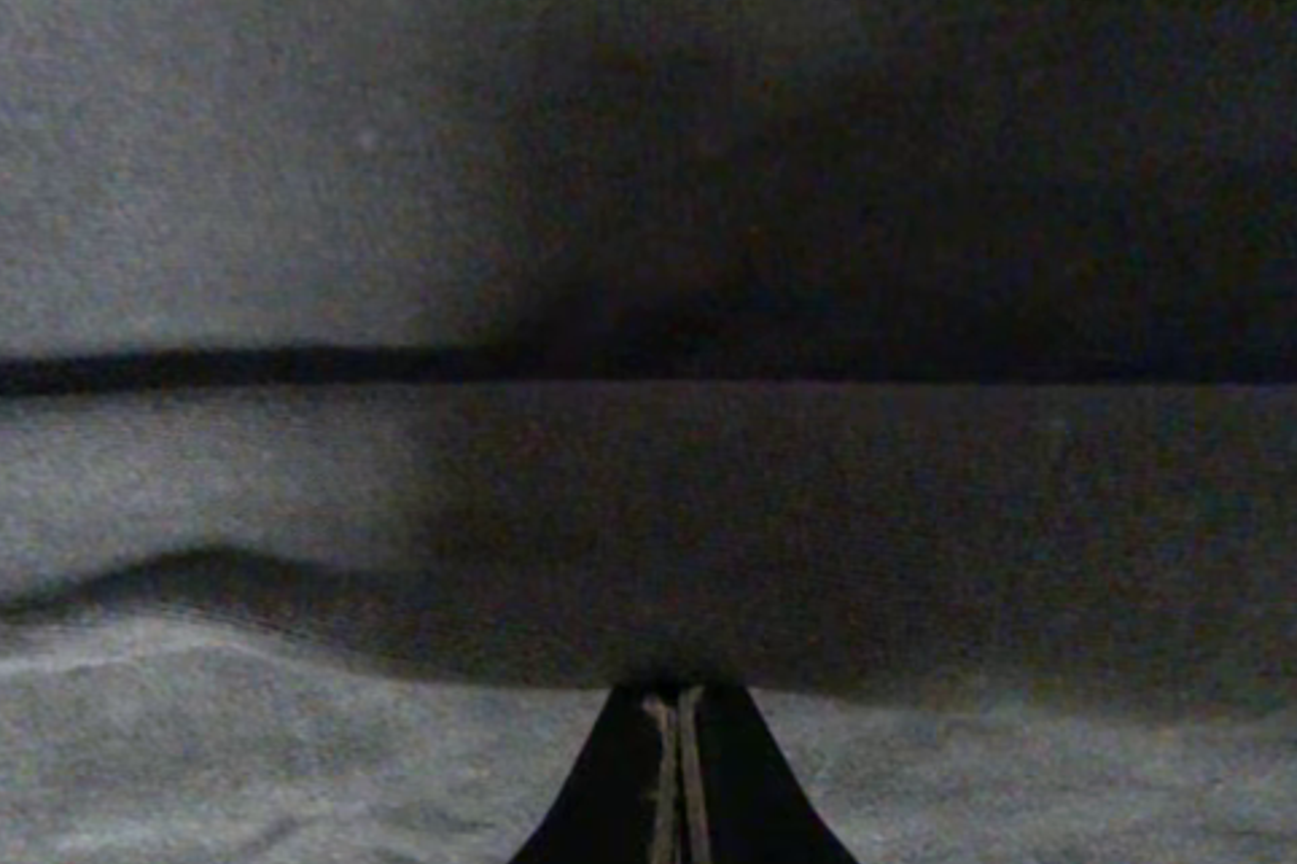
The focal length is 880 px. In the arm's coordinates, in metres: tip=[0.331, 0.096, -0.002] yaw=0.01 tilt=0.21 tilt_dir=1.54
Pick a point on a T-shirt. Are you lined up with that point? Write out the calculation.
T-shirt: pixel (353, 265)
Going straight down, the gripper lands at: (668, 682)
Gap right in the picture: about -0.034 m
Gap up in the picture: about 0.047 m
Picture right, in the arm's axes = (cos(yaw), sin(yaw)) = (cos(0.01), sin(0.01)) = (1.000, 0.010)
Picture up, in the arm's axes = (-sin(yaw), cos(yaw)) = (-0.010, 1.000)
Move = gap right * picture right + gap up * picture up = -0.034 * (1.000, 0.010) + 0.047 * (-0.010, 1.000) = (-0.034, 0.047) m
Target = tip + move = (0.331, 0.096) + (-0.034, 0.047) = (0.297, 0.143) m
Distance to move = sqrt((-0.034)^2 + 0.047^2) = 0.058 m
Lined up (within 0.02 m)? 0.058 >= 0.02, so no
